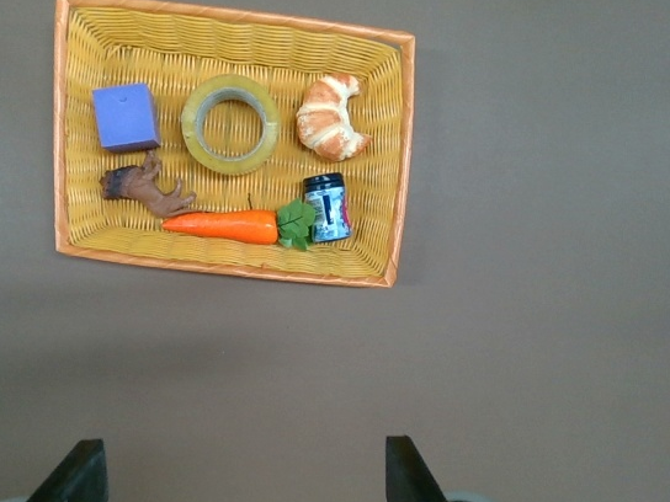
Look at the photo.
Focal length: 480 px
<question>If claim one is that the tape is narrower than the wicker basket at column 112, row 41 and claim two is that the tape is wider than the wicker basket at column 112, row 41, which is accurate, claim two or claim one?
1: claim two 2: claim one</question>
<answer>2</answer>
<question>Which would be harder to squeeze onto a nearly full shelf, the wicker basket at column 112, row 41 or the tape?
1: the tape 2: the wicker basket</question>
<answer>2</answer>
